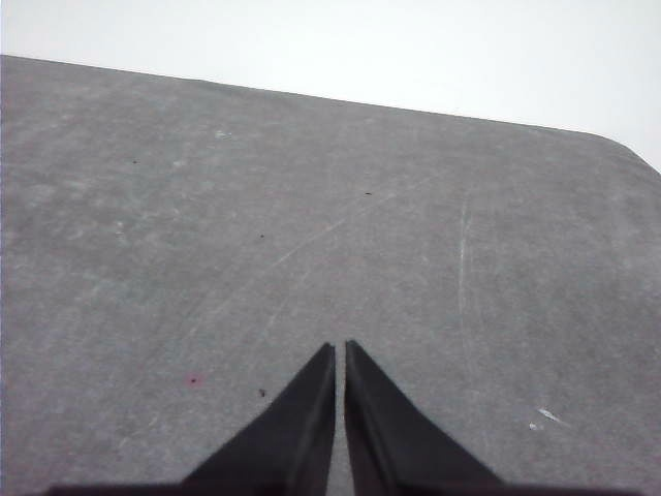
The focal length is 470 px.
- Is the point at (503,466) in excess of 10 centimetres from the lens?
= yes
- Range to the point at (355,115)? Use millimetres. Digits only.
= 646
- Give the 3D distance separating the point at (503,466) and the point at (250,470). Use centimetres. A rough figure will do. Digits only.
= 20
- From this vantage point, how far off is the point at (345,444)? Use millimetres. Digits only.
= 229
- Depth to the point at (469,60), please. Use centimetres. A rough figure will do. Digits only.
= 65
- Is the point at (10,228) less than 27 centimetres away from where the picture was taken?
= no
